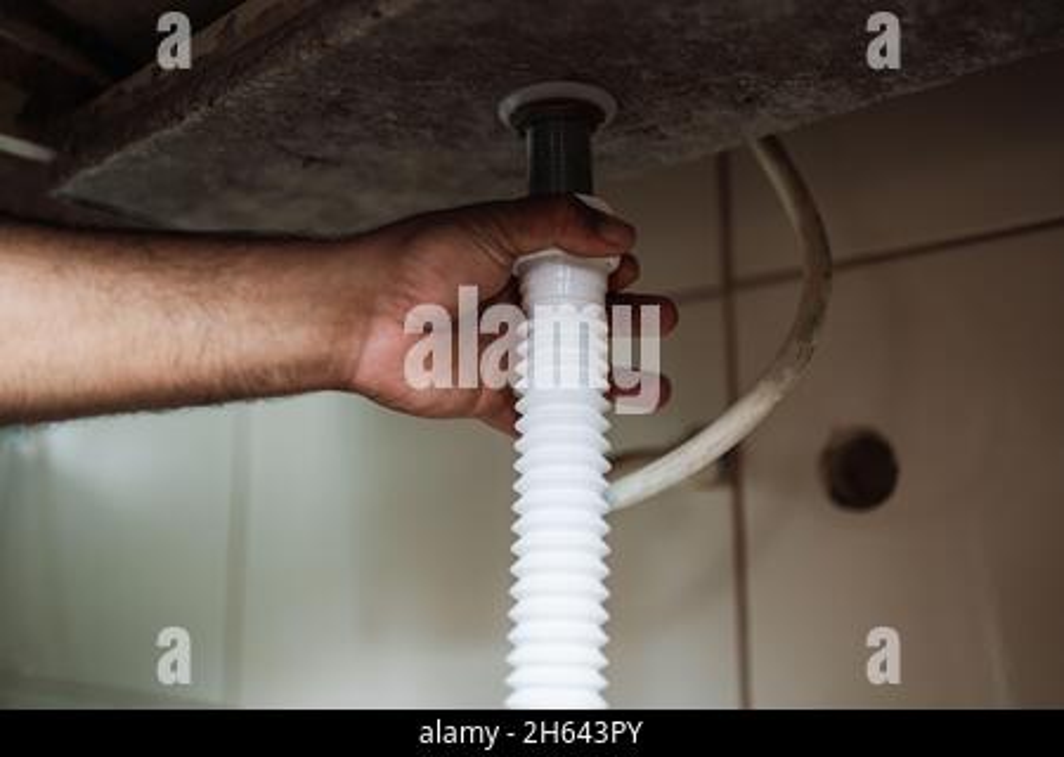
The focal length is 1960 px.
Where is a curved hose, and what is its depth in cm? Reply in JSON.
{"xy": [776, 370], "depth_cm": 102.0}
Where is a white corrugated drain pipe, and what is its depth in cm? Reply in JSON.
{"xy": [582, 410], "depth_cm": 91.0}
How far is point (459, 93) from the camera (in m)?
0.95
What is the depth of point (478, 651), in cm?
121.4
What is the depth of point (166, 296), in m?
0.99
